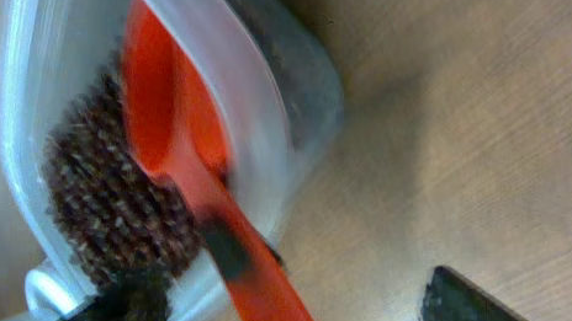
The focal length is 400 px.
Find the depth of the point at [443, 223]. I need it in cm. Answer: 14.9 centimeters.
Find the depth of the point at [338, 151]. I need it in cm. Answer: 16.7 centimeters.
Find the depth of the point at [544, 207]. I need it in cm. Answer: 12.6 centimeters.
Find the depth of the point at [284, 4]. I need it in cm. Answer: 15.6 centimeters.
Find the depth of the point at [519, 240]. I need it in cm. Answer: 13.4 centimeters.
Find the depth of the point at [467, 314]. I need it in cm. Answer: 7.1 centimeters.
